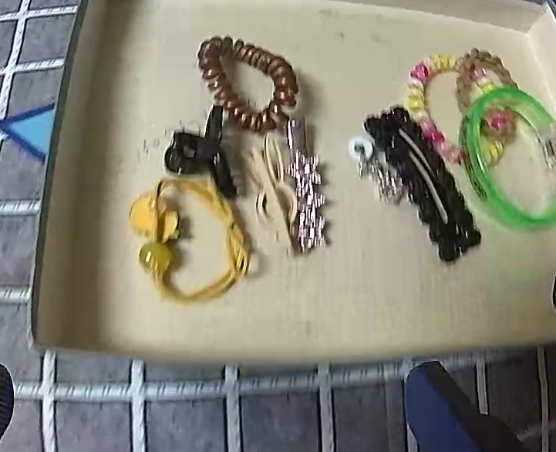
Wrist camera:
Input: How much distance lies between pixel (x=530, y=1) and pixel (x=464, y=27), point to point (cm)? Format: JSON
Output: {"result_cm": 5.3}
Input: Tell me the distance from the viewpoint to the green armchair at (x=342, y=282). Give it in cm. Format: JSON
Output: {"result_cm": null}
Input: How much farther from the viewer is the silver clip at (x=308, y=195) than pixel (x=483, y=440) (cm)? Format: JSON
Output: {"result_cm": 13.6}
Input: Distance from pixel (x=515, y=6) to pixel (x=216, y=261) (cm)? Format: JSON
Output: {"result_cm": 25.6}
